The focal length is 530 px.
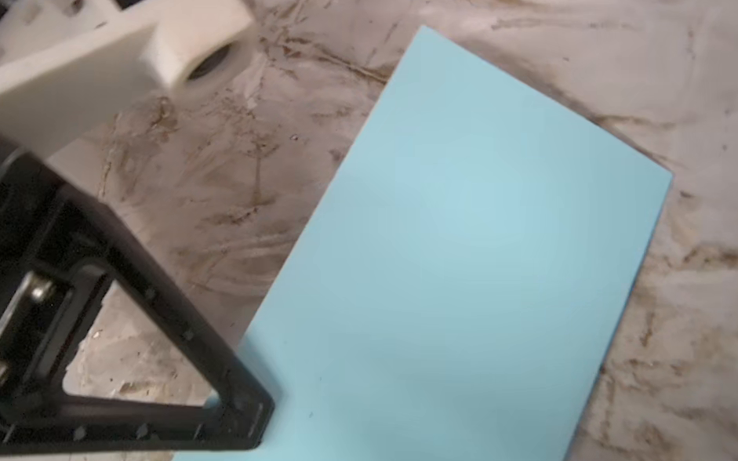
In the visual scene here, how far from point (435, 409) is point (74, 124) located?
12.9cm

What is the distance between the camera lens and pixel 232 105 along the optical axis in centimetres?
27.0

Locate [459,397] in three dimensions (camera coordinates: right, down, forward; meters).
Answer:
(0.026, 0.046, 0.160)

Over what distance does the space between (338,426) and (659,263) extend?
113mm

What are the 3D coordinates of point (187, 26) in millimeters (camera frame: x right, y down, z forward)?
(-50, -52, 140)

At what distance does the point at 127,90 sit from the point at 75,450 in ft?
0.30

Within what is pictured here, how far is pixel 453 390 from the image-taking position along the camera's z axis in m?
0.16

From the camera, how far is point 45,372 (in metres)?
0.13

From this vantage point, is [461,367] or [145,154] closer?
[461,367]

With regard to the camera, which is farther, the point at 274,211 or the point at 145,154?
the point at 145,154

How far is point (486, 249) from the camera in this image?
17.3 centimetres

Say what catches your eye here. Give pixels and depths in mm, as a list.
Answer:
- paper (406, 366): 161 mm

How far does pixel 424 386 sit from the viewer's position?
0.525 feet

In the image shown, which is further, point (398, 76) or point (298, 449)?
point (398, 76)

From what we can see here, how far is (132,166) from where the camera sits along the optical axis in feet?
0.91

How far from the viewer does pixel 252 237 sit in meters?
0.23

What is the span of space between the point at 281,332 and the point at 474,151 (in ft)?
0.28

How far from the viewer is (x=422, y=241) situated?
0.566ft
